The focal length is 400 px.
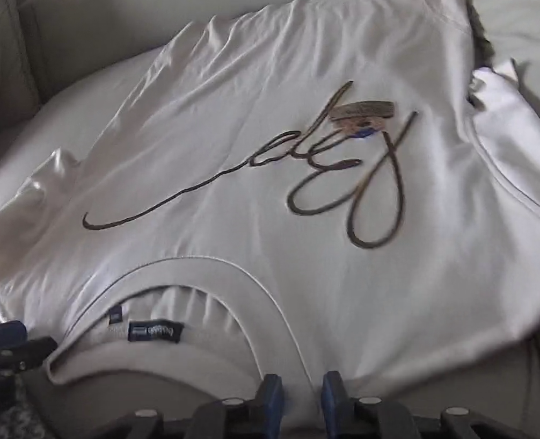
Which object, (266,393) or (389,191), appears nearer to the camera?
(266,393)

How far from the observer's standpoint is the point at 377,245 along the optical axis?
0.194m

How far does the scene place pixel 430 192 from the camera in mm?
211

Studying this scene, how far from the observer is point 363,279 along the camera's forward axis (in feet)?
0.599

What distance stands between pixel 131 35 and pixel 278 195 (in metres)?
0.594

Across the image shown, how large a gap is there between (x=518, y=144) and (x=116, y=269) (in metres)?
0.272

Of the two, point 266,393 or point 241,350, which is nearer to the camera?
point 266,393

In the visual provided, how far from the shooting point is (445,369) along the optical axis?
144 mm

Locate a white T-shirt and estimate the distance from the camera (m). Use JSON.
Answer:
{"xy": [277, 97], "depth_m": 0.355}

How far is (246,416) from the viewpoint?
0.090m

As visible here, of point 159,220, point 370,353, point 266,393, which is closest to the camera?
point 266,393

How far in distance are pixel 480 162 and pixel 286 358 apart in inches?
6.52

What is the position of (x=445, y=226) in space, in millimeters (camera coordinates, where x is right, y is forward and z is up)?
(89, 191, -1)

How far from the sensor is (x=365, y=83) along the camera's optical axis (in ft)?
1.071

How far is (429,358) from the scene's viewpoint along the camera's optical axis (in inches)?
5.79

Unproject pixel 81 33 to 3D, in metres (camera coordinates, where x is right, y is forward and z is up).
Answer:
(-0.388, 0.695, 0.396)

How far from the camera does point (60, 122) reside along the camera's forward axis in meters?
0.577

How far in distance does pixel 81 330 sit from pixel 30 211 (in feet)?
0.576
